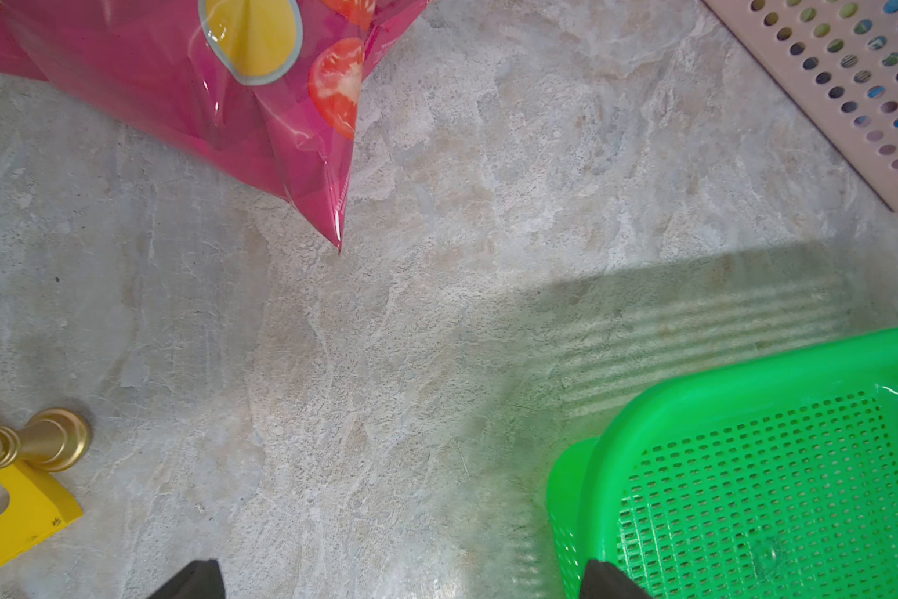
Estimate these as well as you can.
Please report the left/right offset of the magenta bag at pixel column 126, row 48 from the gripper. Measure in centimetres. left by 11 cm
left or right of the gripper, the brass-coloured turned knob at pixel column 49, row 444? left
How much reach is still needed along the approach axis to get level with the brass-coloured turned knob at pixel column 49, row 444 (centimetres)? 9 cm
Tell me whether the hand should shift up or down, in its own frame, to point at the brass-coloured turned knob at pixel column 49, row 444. down
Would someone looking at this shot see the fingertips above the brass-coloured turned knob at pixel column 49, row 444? no
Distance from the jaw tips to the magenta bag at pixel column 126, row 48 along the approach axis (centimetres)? 13 cm
